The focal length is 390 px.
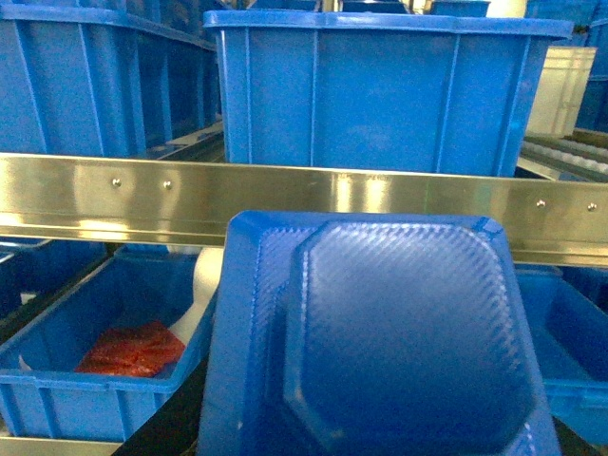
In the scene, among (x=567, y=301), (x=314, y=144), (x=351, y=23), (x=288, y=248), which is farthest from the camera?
(x=567, y=301)

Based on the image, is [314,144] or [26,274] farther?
[26,274]

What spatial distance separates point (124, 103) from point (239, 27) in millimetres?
154

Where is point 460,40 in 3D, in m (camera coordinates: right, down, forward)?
(0.140, -0.187, 0.360)

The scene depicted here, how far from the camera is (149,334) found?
0.975m

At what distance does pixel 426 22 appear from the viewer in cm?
34.5

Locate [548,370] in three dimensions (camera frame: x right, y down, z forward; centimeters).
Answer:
(58.9, 33.0, 94.9)

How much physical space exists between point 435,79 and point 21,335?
32.27 inches

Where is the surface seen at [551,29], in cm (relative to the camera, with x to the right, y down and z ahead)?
(22.0, -19.1, 35.0)

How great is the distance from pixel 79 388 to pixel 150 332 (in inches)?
14.55

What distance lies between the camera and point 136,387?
626 mm

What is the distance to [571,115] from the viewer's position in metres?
1.027

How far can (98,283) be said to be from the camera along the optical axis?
3.190 feet

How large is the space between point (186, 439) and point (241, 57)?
37.2cm

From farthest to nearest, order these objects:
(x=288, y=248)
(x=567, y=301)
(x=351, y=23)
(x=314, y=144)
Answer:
(x=567, y=301) → (x=314, y=144) → (x=351, y=23) → (x=288, y=248)

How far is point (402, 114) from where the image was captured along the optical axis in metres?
0.389

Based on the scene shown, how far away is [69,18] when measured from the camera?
36.3 centimetres

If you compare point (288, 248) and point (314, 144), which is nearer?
point (288, 248)

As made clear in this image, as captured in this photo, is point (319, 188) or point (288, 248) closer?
point (288, 248)

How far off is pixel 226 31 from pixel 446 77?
21.5 centimetres

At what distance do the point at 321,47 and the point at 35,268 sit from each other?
113.4cm

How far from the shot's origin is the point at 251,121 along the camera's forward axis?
39.1 centimetres

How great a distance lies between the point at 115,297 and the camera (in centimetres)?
106.0
